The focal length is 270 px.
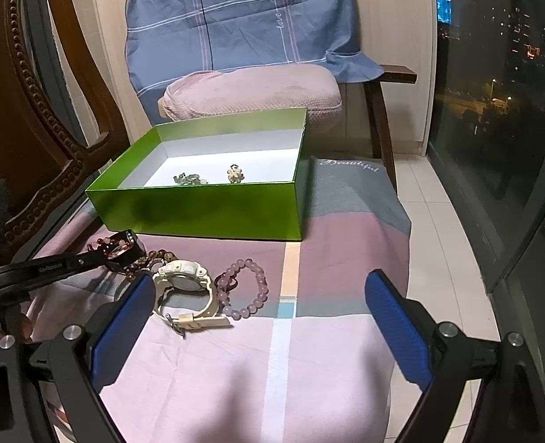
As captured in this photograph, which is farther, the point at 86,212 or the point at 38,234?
the point at 86,212

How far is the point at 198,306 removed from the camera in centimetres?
23.8

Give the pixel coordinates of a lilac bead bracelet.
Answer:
[253,288]

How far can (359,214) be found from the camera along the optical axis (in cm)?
29.2

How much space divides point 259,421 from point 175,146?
446mm

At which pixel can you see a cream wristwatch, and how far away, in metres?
[188, 288], 0.245 metres

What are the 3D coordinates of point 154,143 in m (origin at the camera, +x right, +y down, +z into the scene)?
(-0.210, -0.137, 0.441)

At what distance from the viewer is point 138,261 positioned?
0.283 m

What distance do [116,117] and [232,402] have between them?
1.491 feet

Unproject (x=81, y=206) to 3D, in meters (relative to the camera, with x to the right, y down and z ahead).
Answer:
(-0.292, -0.017, 0.344)

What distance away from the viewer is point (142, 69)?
86.5 cm

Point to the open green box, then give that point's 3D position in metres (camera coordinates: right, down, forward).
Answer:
(203,207), at (-0.070, -0.014, 0.272)

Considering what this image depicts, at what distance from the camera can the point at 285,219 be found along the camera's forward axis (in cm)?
26.5

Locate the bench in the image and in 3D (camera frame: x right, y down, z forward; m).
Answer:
(310, 354), at (0.030, 0.103, 0.192)

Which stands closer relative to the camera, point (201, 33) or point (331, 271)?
point (331, 271)

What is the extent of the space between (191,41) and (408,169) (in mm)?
1075

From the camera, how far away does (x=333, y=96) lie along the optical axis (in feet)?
1.500

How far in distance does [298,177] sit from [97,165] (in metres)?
0.323

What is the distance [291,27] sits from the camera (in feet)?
2.743

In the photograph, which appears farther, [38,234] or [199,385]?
[38,234]

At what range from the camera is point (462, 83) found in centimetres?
75.0
